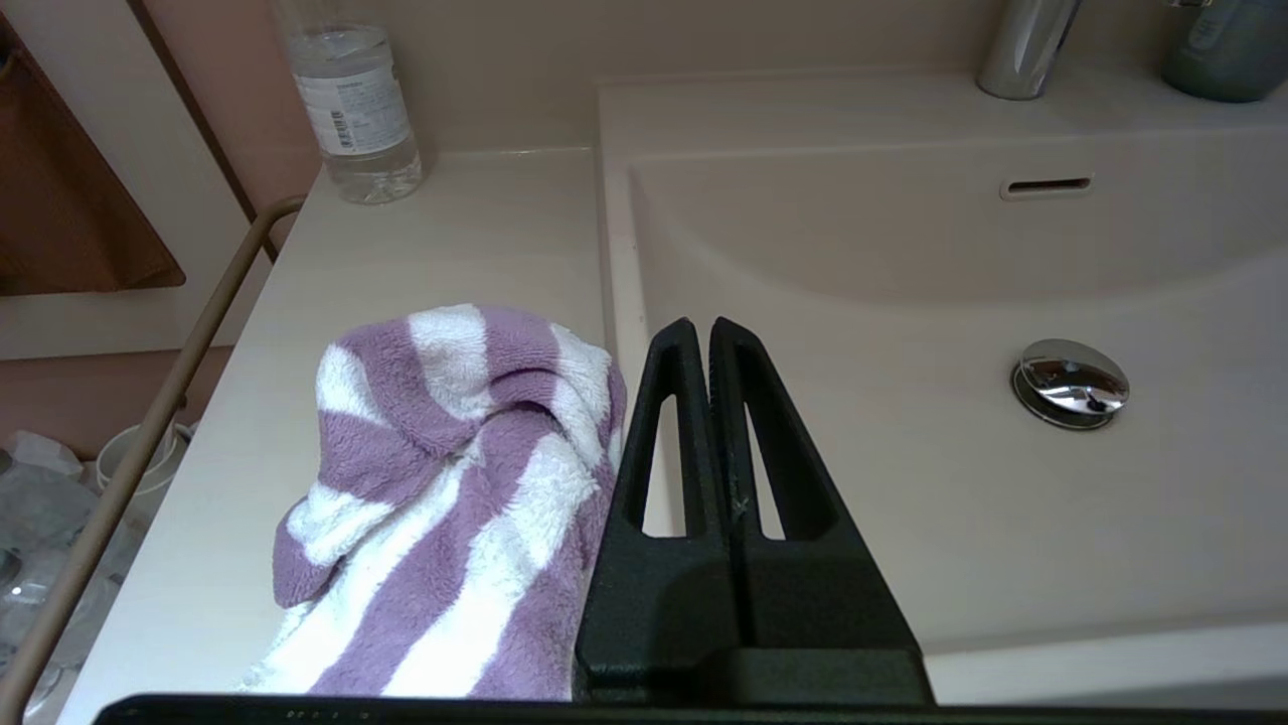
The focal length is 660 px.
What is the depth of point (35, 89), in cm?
44.1
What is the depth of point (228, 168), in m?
0.52
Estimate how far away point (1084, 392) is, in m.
0.40
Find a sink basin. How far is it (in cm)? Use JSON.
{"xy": [941, 228], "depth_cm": 46.8}
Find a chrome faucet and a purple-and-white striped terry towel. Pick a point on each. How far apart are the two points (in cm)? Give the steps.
Chrome faucet: at (1039, 41), depth: about 44.7 cm
Purple-and-white striped terry towel: at (436, 550), depth: about 22.4 cm
Difference across the image: about 45.0 cm
Depth difference = 44.7 - 22.4 = 22.3 cm
Distance = sqrt(difference across the image^2 + depth difference^2) = sqrt(45.0^2 + 22.3^2) = 50.2 cm
